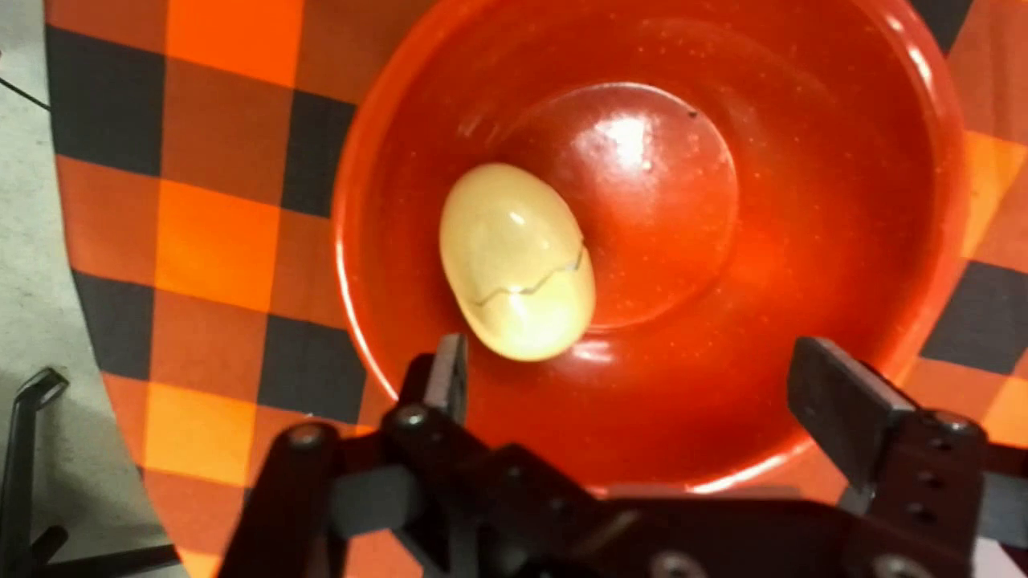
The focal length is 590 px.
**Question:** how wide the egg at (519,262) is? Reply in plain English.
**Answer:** The egg at (519,262): about 1.7 in.

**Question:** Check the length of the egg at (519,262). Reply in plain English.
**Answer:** 2.5 in, roughly.

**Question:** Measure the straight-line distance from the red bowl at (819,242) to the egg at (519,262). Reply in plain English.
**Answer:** Around 3.9 in, point to point.

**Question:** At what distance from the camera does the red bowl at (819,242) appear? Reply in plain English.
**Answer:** 7.5 in.

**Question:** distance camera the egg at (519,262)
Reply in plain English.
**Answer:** It's about 6.7 in away.

